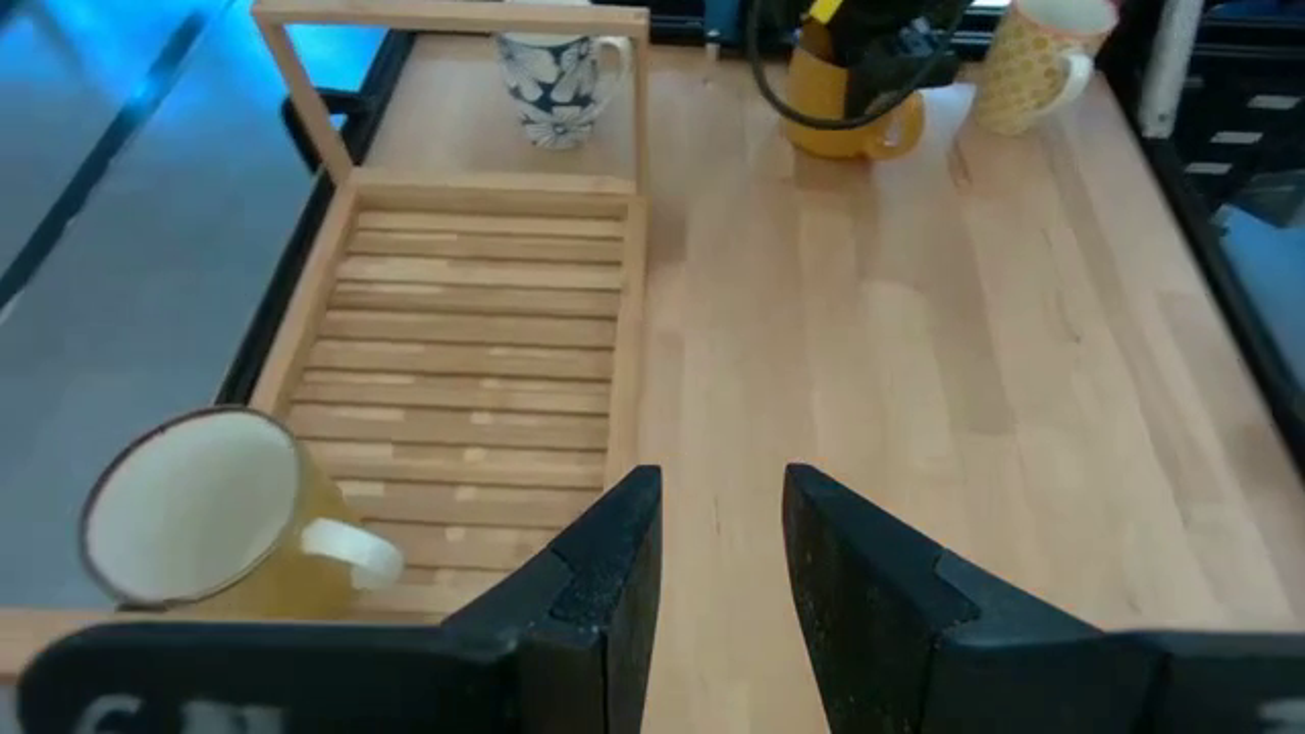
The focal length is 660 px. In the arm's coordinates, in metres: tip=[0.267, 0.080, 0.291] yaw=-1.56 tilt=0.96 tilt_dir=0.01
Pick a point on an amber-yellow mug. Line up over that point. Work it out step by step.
Amber-yellow mug: at (225, 537)
Going straight down, the gripper lands at: (678, 731)
Offset right in the picture ≈ -0.205 m
Offset up in the picture ≈ 0.061 m
Picture right, in the arm's axes = (cos(yaw), sin(yaw)) = (cos(-1.56), sin(-1.56)) = (0.011, -1.000)
Picture up, in the arm's axes = (-sin(yaw), cos(yaw)) = (1.000, 0.011)
Move = offset right × picture right + offset up × picture up = -0.205 × (0.011, -1.000) + 0.061 × (1.000, 0.011) = (0.059, 0.206) m
New position = tip + move = (0.267, 0.080) + (0.059, 0.206) = (0.326, 0.286) m
Length of the move = √(0.059² + 0.206²) = 0.214 m
Lined up already (within 0.02 m)? 0.214 ≥ 0.02, so no
